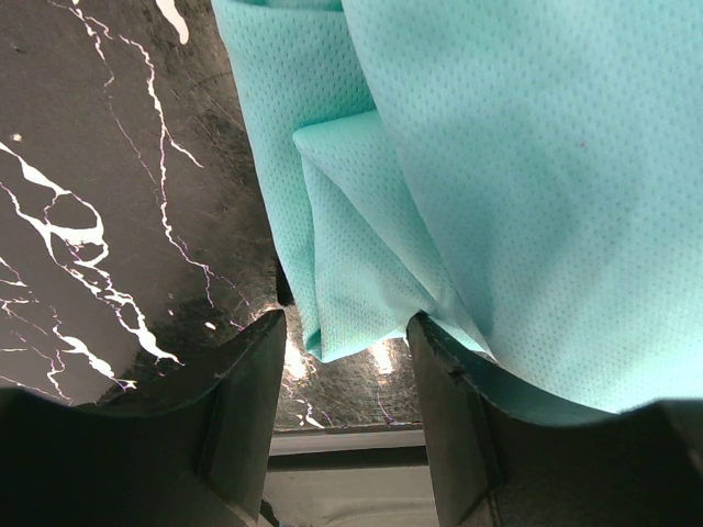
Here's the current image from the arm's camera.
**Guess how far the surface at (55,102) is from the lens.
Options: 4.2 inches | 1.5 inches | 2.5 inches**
4.2 inches

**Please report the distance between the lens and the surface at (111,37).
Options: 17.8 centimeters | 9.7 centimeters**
9.7 centimeters

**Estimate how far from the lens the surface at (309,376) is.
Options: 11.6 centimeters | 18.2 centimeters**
18.2 centimeters

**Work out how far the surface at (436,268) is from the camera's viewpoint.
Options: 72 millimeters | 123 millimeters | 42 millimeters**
123 millimeters

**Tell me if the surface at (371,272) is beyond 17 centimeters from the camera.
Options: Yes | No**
No

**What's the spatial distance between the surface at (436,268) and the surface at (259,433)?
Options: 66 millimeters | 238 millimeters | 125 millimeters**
66 millimeters

